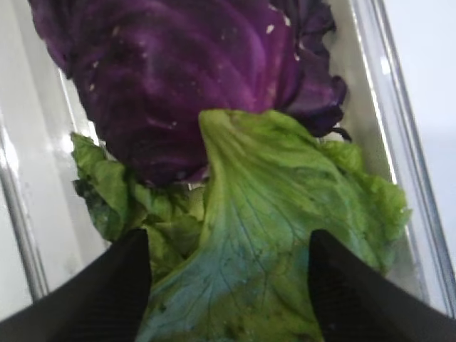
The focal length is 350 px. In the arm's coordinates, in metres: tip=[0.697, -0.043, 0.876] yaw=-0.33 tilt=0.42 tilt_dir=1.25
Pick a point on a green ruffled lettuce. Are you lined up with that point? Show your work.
Green ruffled lettuce: pixel (285, 214)
Going straight down, the gripper lands at: (229, 248)
Gap right in the picture: about 0.022 m
Gap up in the picture: about 0.013 m
Picture right, in the arm's axes = (cos(yaw), sin(yaw)) = (cos(-0.33), sin(-0.33)) = (0.946, -0.324)
Picture up, in the arm's axes = (-sin(yaw), cos(yaw)) = (0.324, 0.946)
Move = gap right * picture right + gap up * picture up = 0.022 * (0.946, -0.324) + 0.013 * (0.324, 0.946) = (0.025, 0.005) m
Target = tip + move = (0.697, -0.043) + (0.025, 0.005) = (0.722, -0.038) m
Distance to move = sqrt(0.025^2 + 0.005^2) = 0.025 m
Lined up (within 0.02 m)? 0.025 >= 0.02, so no
